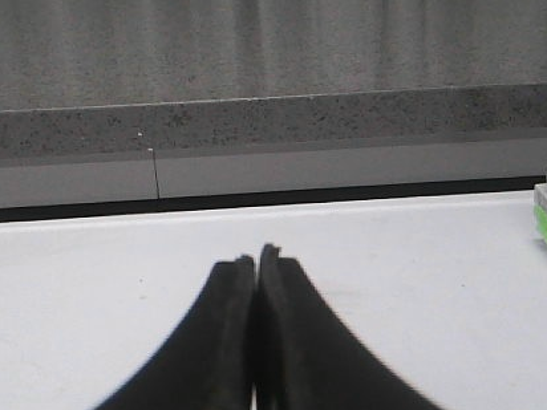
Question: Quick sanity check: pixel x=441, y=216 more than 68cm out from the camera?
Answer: No.

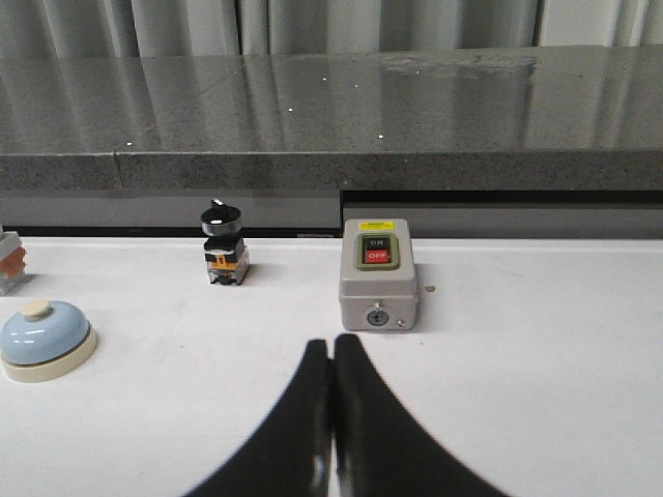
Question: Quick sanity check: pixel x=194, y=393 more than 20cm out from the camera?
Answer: Yes.

